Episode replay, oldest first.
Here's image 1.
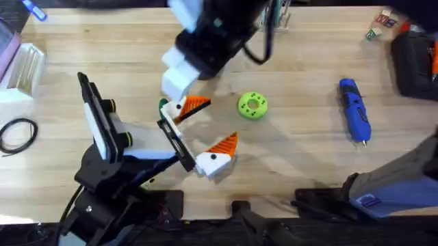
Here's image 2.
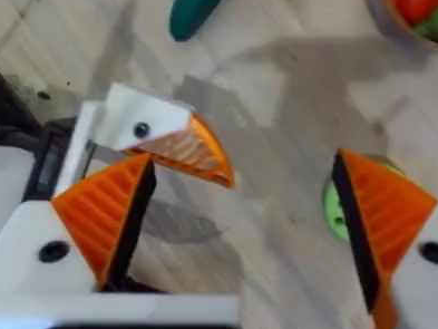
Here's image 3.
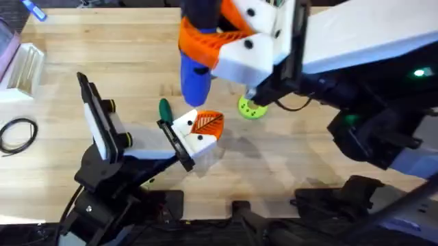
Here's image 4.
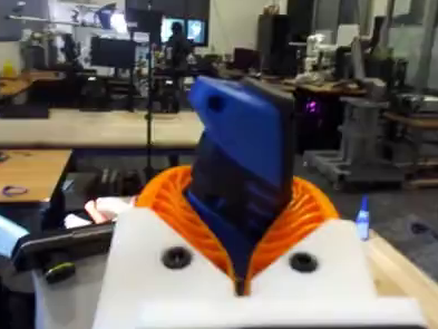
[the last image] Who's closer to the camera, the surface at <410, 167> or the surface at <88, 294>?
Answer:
the surface at <88, 294>
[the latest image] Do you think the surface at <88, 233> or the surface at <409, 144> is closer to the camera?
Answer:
the surface at <88, 233>
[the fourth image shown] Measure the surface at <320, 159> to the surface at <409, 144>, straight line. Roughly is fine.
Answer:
1001 mm
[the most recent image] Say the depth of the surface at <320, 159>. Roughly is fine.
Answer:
3895 mm
